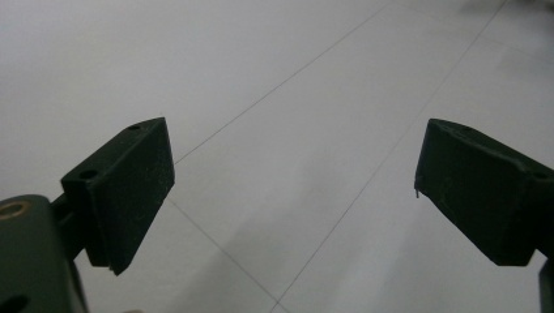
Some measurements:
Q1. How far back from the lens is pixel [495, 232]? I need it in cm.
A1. 6.8cm or so.

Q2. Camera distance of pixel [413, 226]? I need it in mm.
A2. I'd estimate 147mm.

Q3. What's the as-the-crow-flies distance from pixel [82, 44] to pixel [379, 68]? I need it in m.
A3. My estimate is 0.238m.

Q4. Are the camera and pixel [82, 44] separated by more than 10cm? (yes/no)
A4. yes

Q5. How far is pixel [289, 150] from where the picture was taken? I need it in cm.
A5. 17.2cm or so.

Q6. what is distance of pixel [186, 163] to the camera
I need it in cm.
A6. That's 16.1cm.

